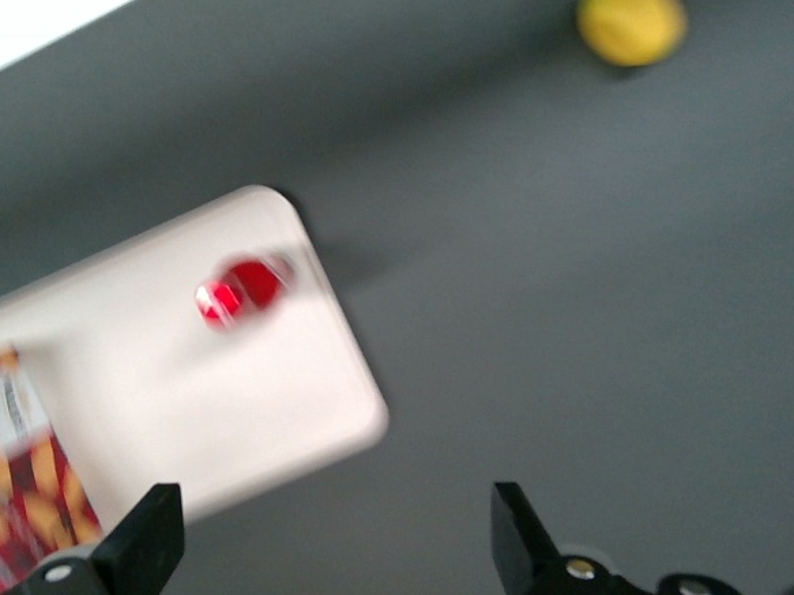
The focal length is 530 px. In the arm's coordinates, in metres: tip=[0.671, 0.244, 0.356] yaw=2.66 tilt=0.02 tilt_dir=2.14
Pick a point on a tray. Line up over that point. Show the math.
Tray: pixel (168, 395)
Going straight down, the gripper lands at: (348, 316)
Gap right in the picture ≈ -0.178 m
Gap up in the picture ≈ -0.075 m
Picture right, in the arm's axes = (cos(yaw), sin(yaw)) = (cos(2.66), sin(2.66)) = (-0.886, 0.463)
Picture up, in the arm's axes = (-sin(yaw), cos(yaw)) = (-0.463, -0.886)
Move = gap right * picture right + gap up * picture up = -0.178 * (-0.886, 0.463) + (-0.075) * (-0.463, -0.886) = (0.192, -0.016) m
New position = tip + move = (0.671, 0.244) + (0.192, -0.016) = (0.863, 0.228) m
Distance to move = sqrt(0.192^2 + (-0.016)^2) = 0.193 m
Already lined up (within 0.02 m)? 0.193 >= 0.02, so no
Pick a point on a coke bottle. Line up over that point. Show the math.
Coke bottle: pixel (237, 292)
Going straight down, the gripper lands at: (348, 316)
Gap right in the picture ≈ -0.079 m
Gap up in the picture ≈ 0.037 m
Picture right, in the arm's axes = (cos(yaw), sin(yaw)) = (cos(2.66), sin(2.66)) = (-0.886, 0.463)
Picture up, in the arm's axes = (-sin(yaw), cos(yaw)) = (-0.463, -0.886)
Move = gap right * picture right + gap up * picture up = -0.079 * (-0.886, 0.463) + 0.037 * (-0.463, -0.886) = (0.053, -0.069) m
New position = tip + move = (0.671, 0.244) + (0.053, -0.069) = (0.724, 0.175) m
Distance to move = sqrt(0.053^2 + (-0.069)^2) = 0.087 m
Already lined up (within 0.02 m)? 0.087 >= 0.02, so no
